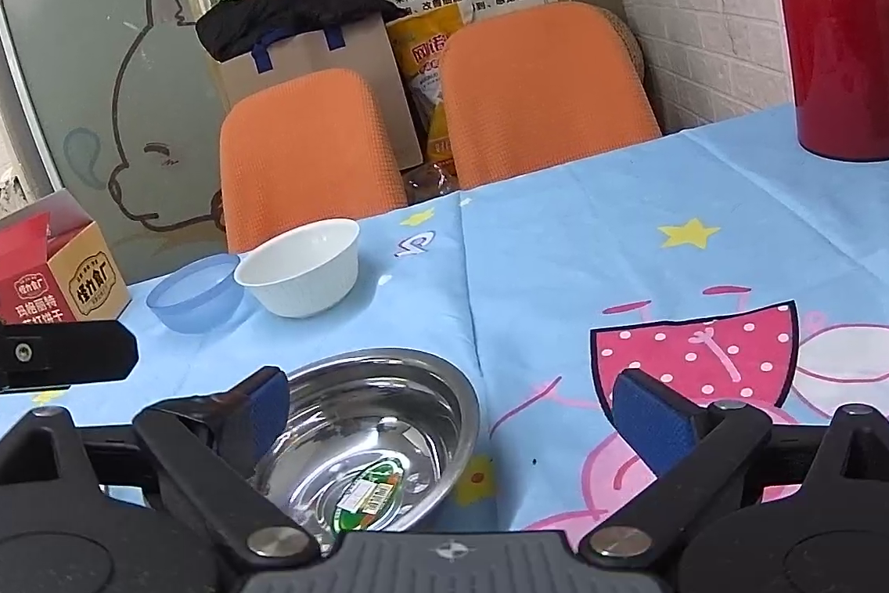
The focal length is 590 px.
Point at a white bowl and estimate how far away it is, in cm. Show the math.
Pixel: (300, 282)
Edges: (255, 295), (357, 245)
Apparent size = sqrt((357 - 255)**2 + (295 - 245)**2) = 114 px
True size ~ 9.0 cm
Distance = focal length * true size / apparent size = 590 * 9.0 / 114 = 46.6 cm
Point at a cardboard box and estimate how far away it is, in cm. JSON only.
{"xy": [44, 265], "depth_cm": 47.6}
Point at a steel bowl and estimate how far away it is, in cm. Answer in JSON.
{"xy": [378, 438], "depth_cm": 29.0}
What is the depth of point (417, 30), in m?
1.352
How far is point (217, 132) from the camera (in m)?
1.535
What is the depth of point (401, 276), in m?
0.471
